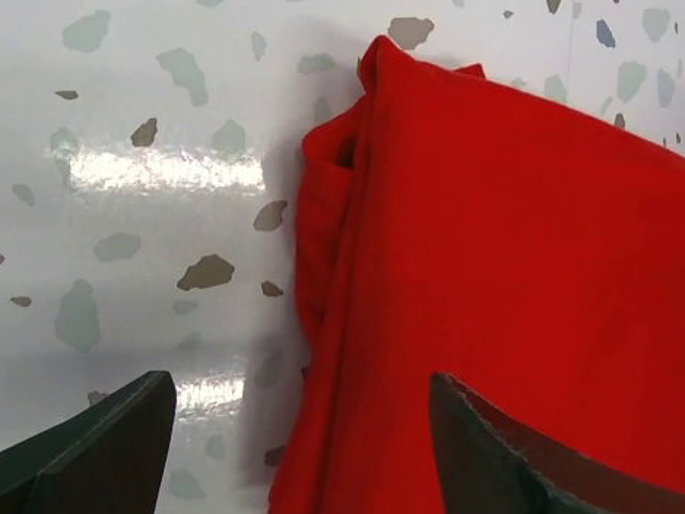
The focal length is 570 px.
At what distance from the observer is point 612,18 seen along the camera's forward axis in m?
0.270

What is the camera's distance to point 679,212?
0.823ft

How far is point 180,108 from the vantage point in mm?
178

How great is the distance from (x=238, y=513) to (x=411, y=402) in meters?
0.075

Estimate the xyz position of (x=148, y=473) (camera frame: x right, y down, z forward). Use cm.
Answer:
(-4.3, 4.8, 12.1)

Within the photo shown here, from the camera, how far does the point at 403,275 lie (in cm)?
19.3

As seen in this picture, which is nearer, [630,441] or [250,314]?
[250,314]

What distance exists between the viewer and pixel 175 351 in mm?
184

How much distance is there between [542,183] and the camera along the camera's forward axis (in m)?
0.222

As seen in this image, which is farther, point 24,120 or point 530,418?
point 530,418

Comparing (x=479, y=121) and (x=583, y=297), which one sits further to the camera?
(x=583, y=297)

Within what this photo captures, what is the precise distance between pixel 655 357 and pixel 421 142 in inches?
7.14

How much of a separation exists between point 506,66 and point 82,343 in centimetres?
19.4

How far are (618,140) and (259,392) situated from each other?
0.564 ft

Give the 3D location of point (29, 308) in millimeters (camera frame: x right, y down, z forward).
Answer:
(-91, 15, 162)

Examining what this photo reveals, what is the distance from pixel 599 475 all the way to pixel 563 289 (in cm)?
17.1

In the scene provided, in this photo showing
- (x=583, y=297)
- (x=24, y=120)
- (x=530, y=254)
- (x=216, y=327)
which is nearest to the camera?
(x=24, y=120)

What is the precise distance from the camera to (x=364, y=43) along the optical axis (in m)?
0.208

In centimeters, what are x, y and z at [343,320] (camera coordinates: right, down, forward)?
(0.0, 2.1, 18.9)

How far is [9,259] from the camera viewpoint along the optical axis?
0.158m

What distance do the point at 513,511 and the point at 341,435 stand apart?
4.40 inches

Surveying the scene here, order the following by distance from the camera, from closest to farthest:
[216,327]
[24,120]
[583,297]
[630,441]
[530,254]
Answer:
[24,120], [216,327], [530,254], [583,297], [630,441]

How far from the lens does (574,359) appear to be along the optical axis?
0.254m
